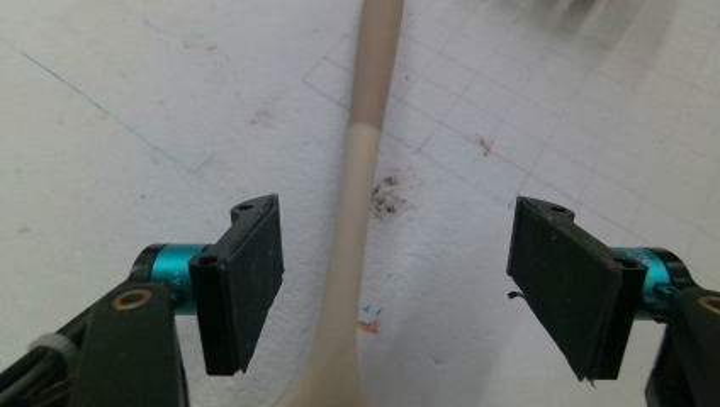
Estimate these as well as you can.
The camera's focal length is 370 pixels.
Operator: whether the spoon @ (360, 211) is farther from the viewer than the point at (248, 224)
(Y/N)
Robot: Y
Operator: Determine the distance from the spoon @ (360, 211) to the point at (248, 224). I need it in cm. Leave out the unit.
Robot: 8.0
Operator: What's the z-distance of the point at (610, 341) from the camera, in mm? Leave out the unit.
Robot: 69
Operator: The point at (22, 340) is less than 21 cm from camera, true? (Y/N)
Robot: Y
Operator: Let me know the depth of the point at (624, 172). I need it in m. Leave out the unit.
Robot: 0.171
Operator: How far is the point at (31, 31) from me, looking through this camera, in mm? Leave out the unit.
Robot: 202
